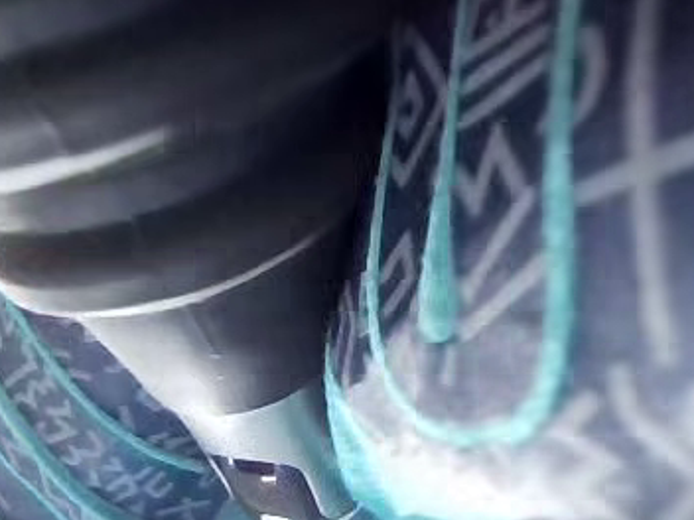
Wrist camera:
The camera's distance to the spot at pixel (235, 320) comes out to 2.4 inches.
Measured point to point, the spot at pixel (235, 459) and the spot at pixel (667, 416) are 2.3 inches apart.
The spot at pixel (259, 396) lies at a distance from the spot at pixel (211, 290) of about 0.7 inches.
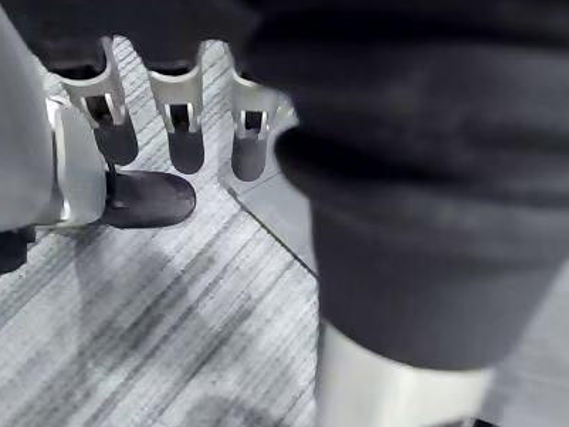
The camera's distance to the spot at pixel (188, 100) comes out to 5.5 inches.
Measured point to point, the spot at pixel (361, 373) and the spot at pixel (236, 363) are 19.3 inches apart.
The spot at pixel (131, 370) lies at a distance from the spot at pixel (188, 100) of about 17.3 inches.
